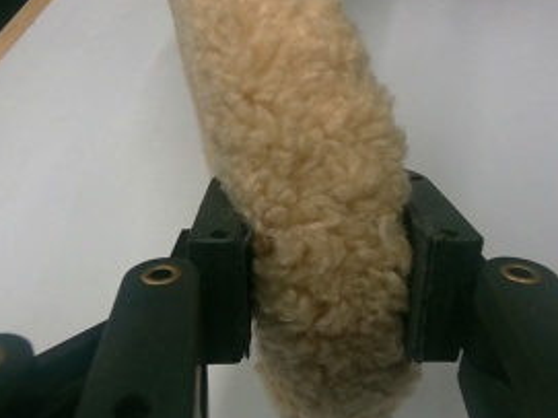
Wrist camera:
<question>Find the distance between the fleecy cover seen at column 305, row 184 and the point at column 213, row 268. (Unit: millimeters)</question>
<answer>roughly 25 mm</answer>
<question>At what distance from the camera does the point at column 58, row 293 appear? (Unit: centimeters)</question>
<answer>Somewhere near 23.6 cm.</answer>
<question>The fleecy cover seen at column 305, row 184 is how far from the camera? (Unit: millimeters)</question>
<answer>Looks like 91 mm.</answer>
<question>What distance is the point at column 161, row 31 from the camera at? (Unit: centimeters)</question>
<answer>Roughly 36.1 cm.</answer>
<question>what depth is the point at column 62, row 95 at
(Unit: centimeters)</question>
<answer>35.6 cm or so.</answer>
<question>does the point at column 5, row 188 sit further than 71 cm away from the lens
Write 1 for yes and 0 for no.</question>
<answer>0</answer>
